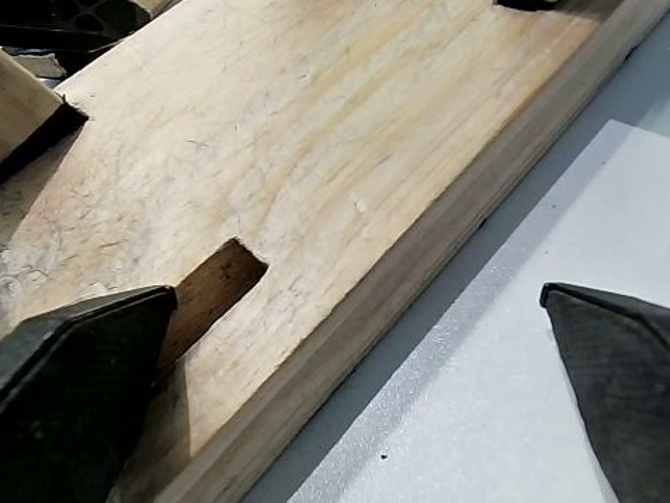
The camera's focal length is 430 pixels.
please estimate depth for the point at column 413, row 285
106 millimeters
Tell me the distance between the point at column 392, row 114 and the point at column 152, row 226.
67 millimeters
Guess how far the seat board at pixel column 339, row 118 is from the lens.
113 millimeters
Figure out whether the point at column 392, row 114 or the point at column 97, row 467 is nearer the camera.
the point at column 97, row 467
What's the distance from my viewpoint to the point at column 141, row 61?
166 millimeters
Of the two, the point at column 152, row 226 and the point at column 70, row 89, which is closest to the camera?
the point at column 152, row 226
How far away from the viewer does the point at column 148, row 430 sit?
83 millimeters
Between the seat board at pixel column 339, row 118 and the point at column 141, row 61, what's the distance?
96 millimeters
